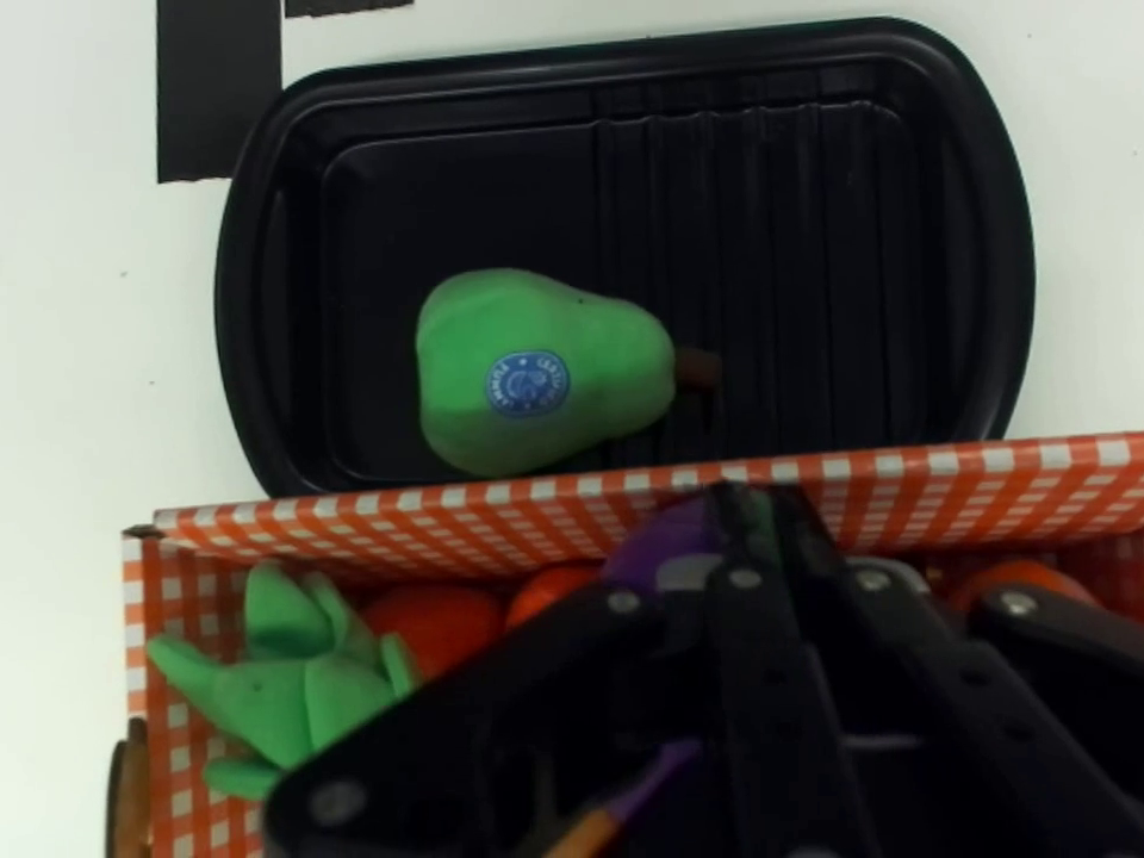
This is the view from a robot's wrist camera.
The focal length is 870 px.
(1) Could you tell me the width of the green pear toy?
Solution: About 4.9 centimetres.
(2) how long the green pear toy in real life
Solution: About 9.5 centimetres.
(3) Please tell me whether the black tray or the green pear toy is farther from the camera.
Solution: The black tray.
